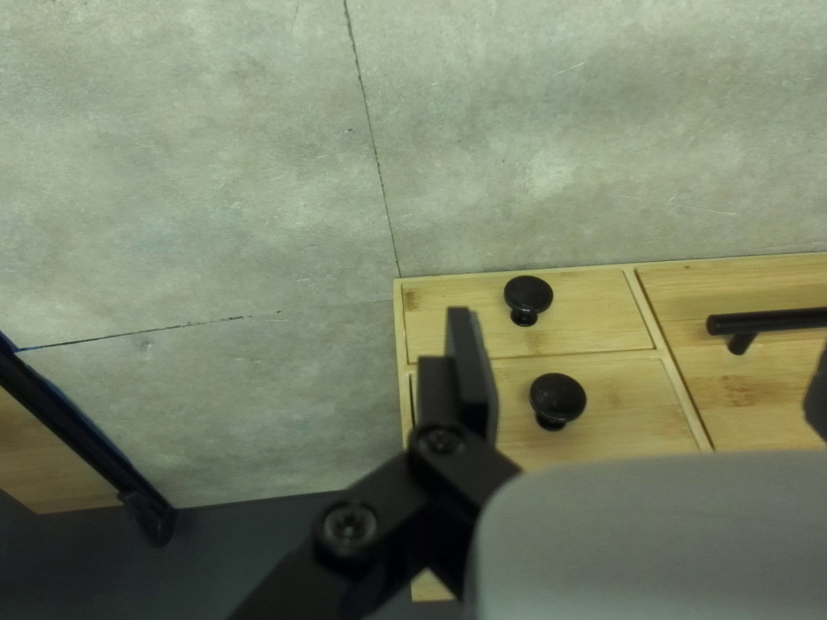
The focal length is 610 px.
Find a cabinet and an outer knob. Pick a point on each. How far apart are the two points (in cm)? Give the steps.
Cabinet: pixel (754, 287), depth: about 41.5 cm
Outer knob: pixel (528, 295), depth: about 38.5 cm
Difference in the image plane: about 16.0 cm
Depth difference = 41.5 - 38.5 = 3.0 cm
Distance = sqrt(difference in the image plane^2 + depth difference^2) = sqrt(16.0^2 + 3.0^2) = 16.3 cm
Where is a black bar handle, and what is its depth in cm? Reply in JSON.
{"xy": [812, 317], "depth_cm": 35.1}
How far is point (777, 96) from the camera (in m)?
0.344
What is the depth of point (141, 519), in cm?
64.4
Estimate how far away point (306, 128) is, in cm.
34.5
